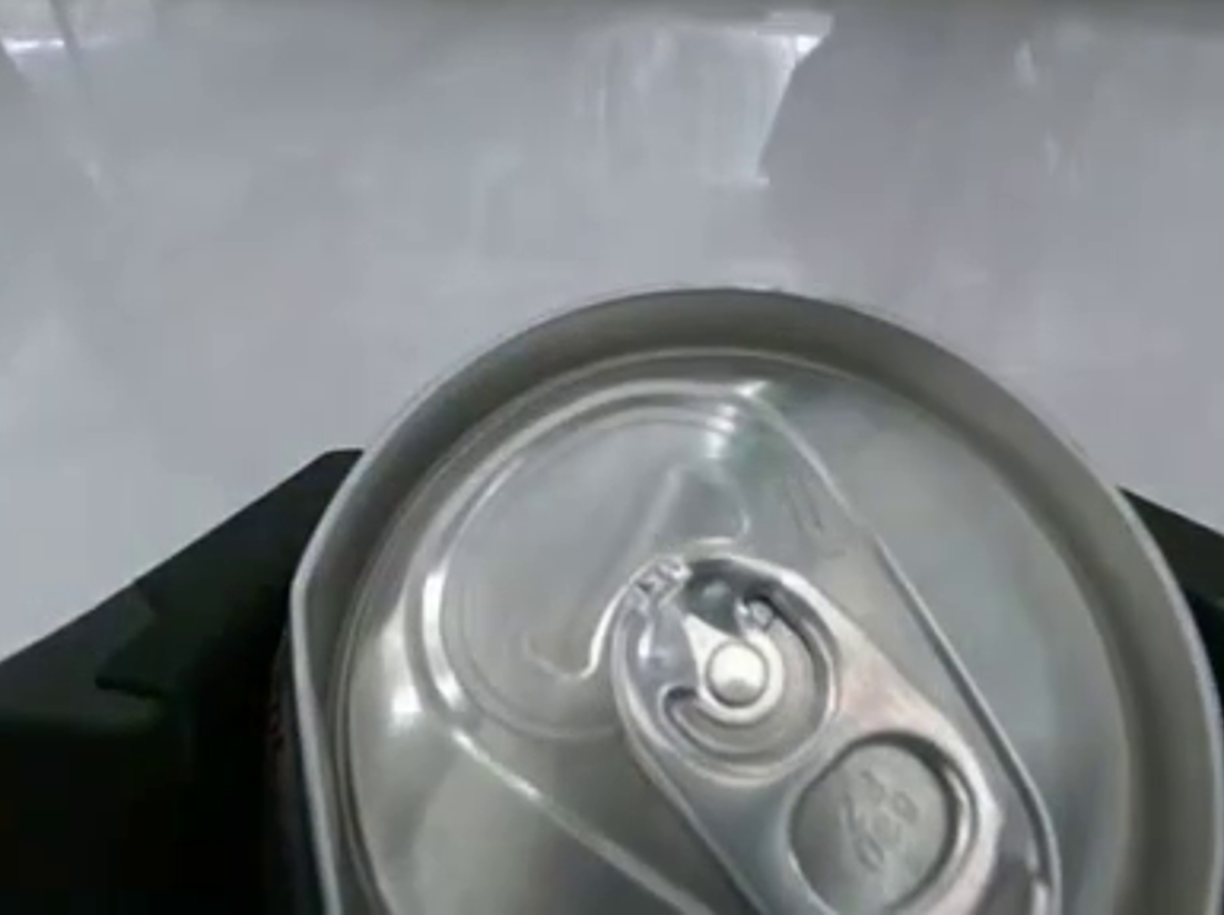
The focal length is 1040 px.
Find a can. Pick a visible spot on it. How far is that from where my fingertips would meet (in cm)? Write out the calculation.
Where the fingertips would meet: at (675, 520), depth: about 10.9 cm
Can: at (745, 646), depth: about 7.2 cm
Ahead = object depth - fingertip depth = 7.2 - 10.9 = -3.7 cm
Right of the fingertips: about 0.1 cm
Down from the fingertips: about 0.2 cm
Distance = sqrt(ahead^2 + right^2 + down^2) = sqrt((-3.7)^2 + 0.1^2 + 0.2^2) = 3.7 cm
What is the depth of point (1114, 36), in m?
0.299
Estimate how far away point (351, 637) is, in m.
0.074
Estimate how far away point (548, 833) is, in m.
0.067
